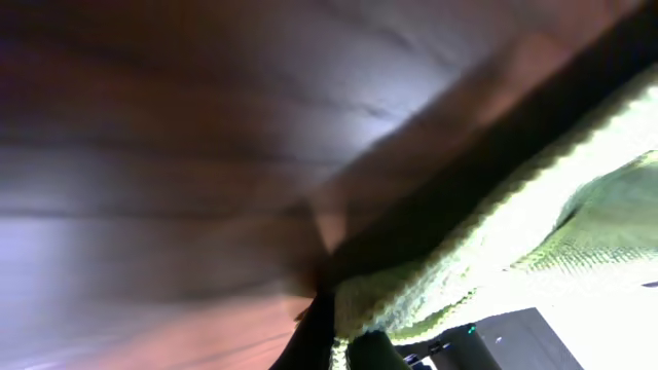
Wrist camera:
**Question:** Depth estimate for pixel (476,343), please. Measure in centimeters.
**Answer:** 36.5 centimeters

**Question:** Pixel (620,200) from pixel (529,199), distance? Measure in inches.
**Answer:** 1.4 inches

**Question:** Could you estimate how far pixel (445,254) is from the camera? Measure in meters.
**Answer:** 0.090 meters

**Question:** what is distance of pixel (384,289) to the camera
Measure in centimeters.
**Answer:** 8.7 centimeters

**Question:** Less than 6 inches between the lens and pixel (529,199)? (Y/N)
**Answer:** Y

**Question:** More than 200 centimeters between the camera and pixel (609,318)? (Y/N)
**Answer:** Y

